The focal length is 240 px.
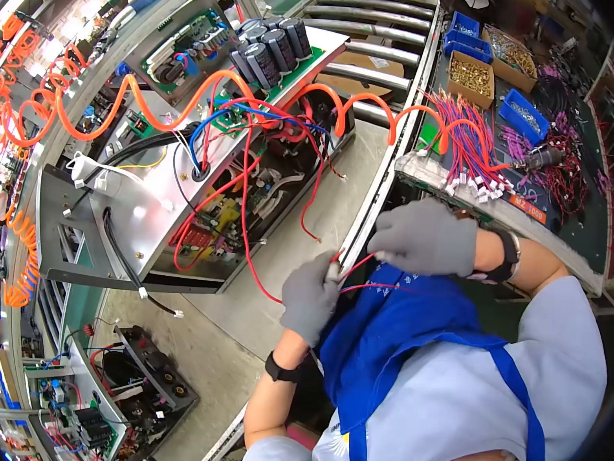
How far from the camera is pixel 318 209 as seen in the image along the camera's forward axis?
0.522 meters

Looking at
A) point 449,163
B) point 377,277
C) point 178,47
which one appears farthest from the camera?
point 377,277

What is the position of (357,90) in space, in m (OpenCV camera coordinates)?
(0.209, -0.545, 0.821)

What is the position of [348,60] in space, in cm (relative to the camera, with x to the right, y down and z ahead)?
(36.5, -136.9, 159.2)

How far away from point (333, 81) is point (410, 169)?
1.983ft

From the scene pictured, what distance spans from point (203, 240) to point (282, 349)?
21.3 cm

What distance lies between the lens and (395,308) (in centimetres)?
49.7

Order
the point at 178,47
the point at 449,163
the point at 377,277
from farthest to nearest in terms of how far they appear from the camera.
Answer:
the point at 377,277 > the point at 449,163 > the point at 178,47

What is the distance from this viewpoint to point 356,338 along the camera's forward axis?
0.483 meters

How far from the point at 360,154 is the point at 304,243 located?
9.42 inches

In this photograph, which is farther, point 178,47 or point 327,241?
point 327,241

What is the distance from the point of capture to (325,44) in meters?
0.288

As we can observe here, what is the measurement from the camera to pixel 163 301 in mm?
552

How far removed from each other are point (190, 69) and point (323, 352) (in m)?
0.637

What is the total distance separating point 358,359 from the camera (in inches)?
17.11

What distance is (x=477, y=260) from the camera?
22.2 centimetres

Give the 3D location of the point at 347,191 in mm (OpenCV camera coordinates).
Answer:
(87, -84, 517)

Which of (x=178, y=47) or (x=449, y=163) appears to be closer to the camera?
(x=178, y=47)

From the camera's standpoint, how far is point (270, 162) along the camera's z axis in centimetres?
52.9

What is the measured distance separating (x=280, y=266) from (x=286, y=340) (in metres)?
0.223

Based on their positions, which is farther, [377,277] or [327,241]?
[377,277]

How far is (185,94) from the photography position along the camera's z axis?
337mm

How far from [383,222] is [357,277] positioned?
0.371 m
